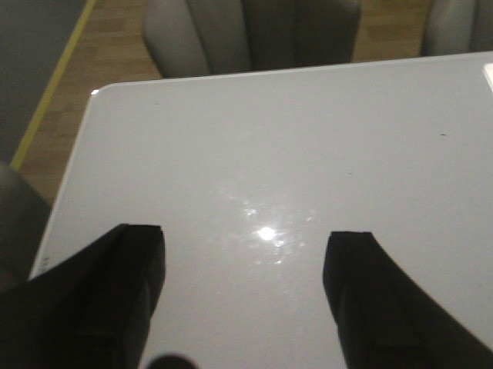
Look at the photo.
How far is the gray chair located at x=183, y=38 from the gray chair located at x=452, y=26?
57.9 cm
